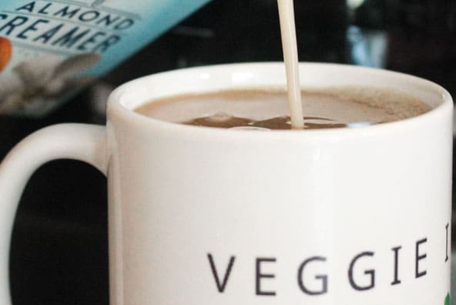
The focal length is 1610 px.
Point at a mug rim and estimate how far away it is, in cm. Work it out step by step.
Location: (276, 76)
Opposite edges: (109, 95), (451, 97)
Apparent size = sqrt((451 - 109)**2 + (97 - 95)**2) = 342 px
Real size ~ 8.2 cm
Depth = focal length * real size / apparent size = 1610 * 8.2 / 342 = 38.6 cm
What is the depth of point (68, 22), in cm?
40.3
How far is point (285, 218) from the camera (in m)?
0.336
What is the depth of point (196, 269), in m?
0.340
